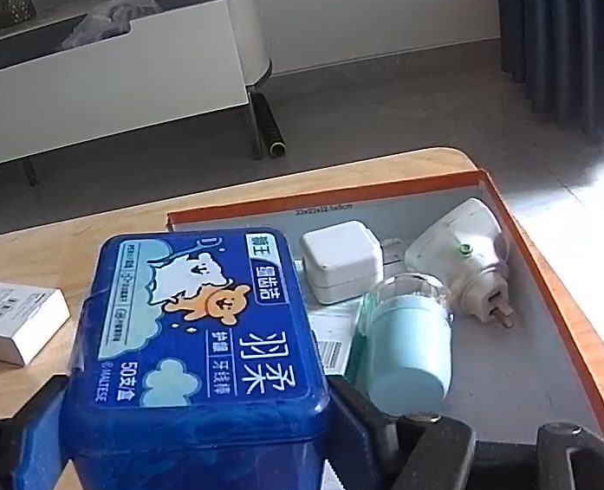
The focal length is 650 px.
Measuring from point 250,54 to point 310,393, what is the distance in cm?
131.3

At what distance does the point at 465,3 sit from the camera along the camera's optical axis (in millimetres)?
1691

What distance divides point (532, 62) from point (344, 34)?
536mm

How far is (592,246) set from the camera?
1050mm

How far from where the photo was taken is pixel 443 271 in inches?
14.55

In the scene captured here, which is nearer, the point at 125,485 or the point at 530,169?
the point at 125,485

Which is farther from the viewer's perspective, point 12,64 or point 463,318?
point 12,64

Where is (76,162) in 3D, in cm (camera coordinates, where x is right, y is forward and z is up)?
(-60.2, 166.2, 22.4)

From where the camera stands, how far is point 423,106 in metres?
1.625

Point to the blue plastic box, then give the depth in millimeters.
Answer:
(199, 348), 127 millimeters

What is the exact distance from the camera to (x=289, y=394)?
0.118m

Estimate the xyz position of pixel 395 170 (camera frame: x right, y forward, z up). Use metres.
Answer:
(0.083, 0.562, 0.064)

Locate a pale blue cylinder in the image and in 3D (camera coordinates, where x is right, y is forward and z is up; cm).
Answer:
(407,348), at (5.2, 31.1, -5.0)

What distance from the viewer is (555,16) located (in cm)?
130.0

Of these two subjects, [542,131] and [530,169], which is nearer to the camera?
[530,169]

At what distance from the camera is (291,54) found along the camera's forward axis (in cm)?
173.3

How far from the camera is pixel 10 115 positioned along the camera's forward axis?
48.99 inches

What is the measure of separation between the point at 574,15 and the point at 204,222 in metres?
1.154

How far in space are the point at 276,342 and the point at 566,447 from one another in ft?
0.204

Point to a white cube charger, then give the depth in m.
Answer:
(340,263), 0.354 m
